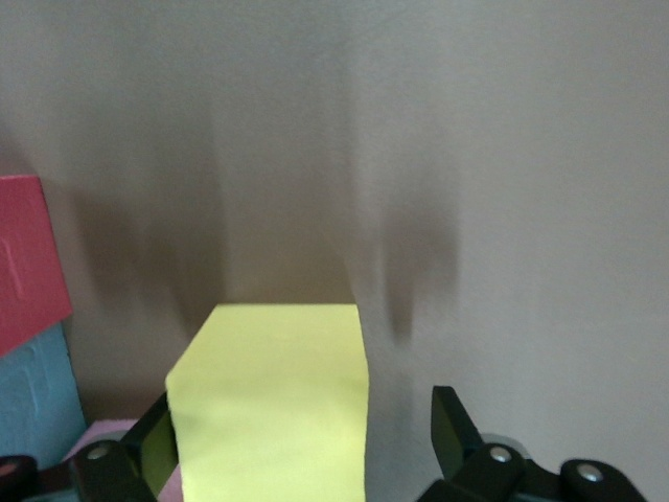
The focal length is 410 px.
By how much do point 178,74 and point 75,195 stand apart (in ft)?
0.216

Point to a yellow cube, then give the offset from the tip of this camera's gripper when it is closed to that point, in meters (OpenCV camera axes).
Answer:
(270, 403), offset (-0.010, -0.018, -0.043)

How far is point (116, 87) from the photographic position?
0.156 meters

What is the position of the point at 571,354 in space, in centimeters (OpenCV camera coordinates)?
(10.8, 4.5, 18.6)

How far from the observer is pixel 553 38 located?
0.502 feet

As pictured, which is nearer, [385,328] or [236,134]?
[236,134]

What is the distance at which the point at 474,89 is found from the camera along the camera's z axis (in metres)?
0.157

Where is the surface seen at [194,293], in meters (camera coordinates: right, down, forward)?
(-0.062, 0.017, 0.177)

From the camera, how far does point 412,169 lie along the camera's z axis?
0.165m

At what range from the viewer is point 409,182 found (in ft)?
0.544

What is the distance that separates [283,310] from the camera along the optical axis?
172 millimetres

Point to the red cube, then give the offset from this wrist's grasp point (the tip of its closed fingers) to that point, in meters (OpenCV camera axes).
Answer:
(30, 272), offset (-0.109, -0.056, -0.008)

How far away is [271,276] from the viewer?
0.175 metres

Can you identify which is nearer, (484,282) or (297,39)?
(297,39)

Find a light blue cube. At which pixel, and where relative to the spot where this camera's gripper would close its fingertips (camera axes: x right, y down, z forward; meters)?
[37,391], offset (-0.111, -0.007, -0.002)

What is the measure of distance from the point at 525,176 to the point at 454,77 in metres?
0.049

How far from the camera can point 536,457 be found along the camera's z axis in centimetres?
20.0

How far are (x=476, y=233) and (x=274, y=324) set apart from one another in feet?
0.301

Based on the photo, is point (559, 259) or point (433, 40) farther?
point (559, 259)

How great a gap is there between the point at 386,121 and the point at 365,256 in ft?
0.182
